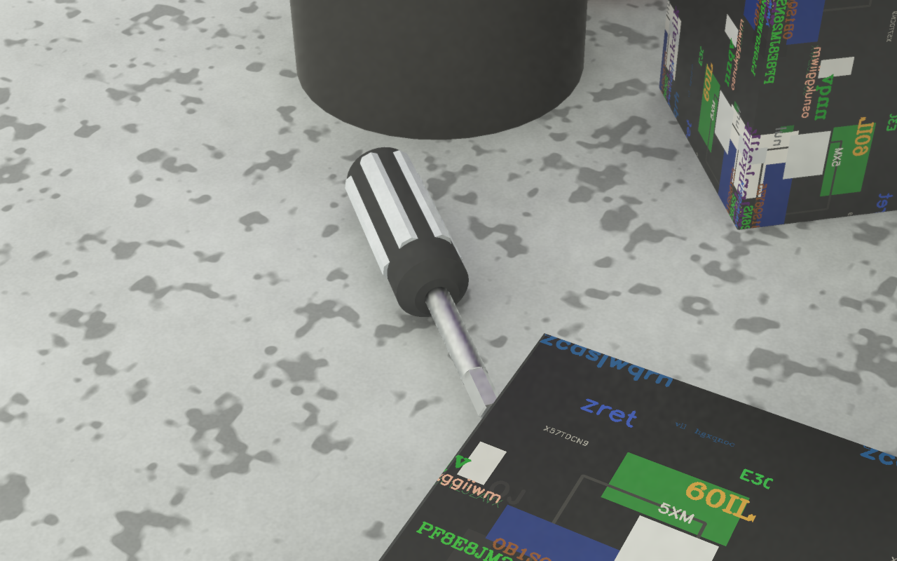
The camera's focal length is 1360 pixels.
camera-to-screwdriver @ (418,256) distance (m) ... 0.27
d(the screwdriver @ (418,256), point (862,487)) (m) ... 0.10
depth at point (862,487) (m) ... 0.21
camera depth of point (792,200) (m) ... 0.30
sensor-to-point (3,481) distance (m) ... 0.25
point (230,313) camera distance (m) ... 0.28
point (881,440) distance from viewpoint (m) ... 0.25
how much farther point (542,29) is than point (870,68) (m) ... 0.04
